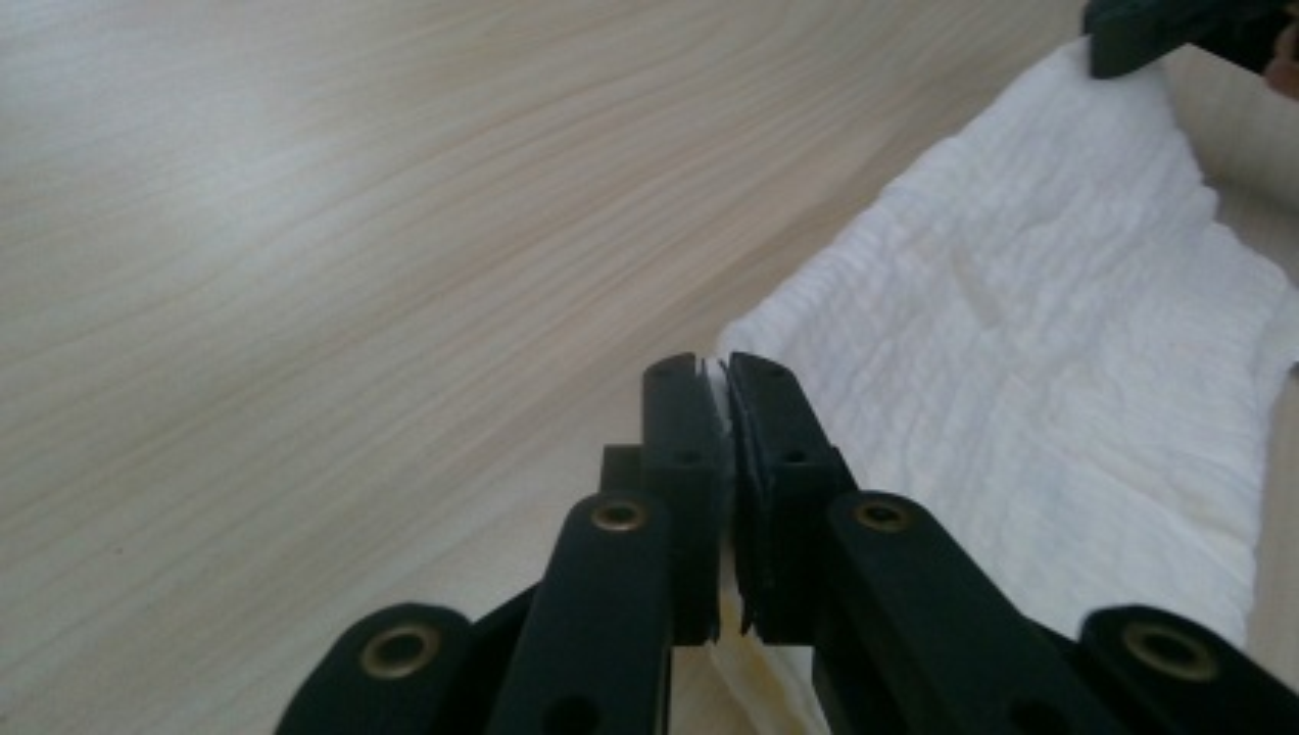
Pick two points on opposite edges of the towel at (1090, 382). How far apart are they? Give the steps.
True size: about 14.4 cm
Edge pixels: (905, 172), (1251, 565)
Size in pixels = sqrt((1251 - 905)^2 + (565 - 172)^2) = 524 px
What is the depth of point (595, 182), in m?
0.230
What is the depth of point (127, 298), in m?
0.168
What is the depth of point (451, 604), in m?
0.140
